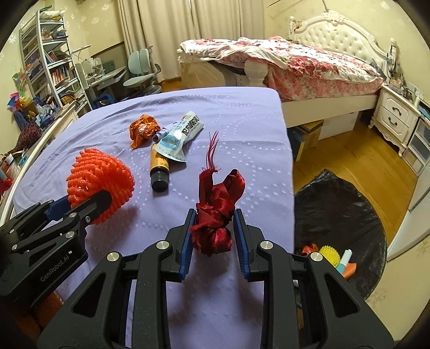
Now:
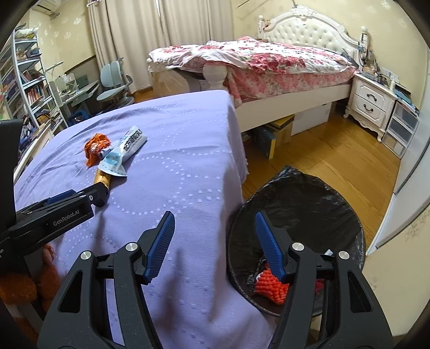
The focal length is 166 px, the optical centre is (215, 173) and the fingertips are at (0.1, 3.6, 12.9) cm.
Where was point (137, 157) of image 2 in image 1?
[195, 143]
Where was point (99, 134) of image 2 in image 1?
[147, 115]
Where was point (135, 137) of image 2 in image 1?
[193, 123]
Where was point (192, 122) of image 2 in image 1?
[250, 116]
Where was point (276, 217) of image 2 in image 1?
[311, 217]
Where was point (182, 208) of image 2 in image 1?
[259, 200]
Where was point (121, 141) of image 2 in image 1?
[179, 125]
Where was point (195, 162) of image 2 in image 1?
[264, 156]
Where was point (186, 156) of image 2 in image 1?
[253, 149]
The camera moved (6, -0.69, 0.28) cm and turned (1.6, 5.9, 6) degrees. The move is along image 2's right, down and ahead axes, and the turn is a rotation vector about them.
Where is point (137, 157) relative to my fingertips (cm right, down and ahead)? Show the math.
Match in image 1: (195, 143)
Lens distortion: too large to triangulate
Depth ≈ 22.4 cm
Right of the camera ≈ -11.5 cm
Down from the camera ≈ -2.4 cm
From the fingertips = (right, down, depth) − fingertips = (-11.5, -2.4, 22.4) − (0.1, 3.6, 12.9) = (-11.6, -6.0, 9.5) cm
Would the fingertips close on that exact spot? no
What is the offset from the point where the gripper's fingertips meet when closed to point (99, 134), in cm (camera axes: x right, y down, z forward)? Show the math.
Match in image 1: (147, 115)
Lens distortion: too large to triangulate
Depth ≈ 24.7 cm
Right of the camera ≈ -21.5 cm
Down from the camera ≈ -7.3 cm
From the fingertips = (right, down, depth) − fingertips = (-21.5, -7.3, 24.7) − (0.1, 3.6, 12.9) = (-21.6, -10.9, 11.8) cm
Would the fingertips close on that exact spot? no
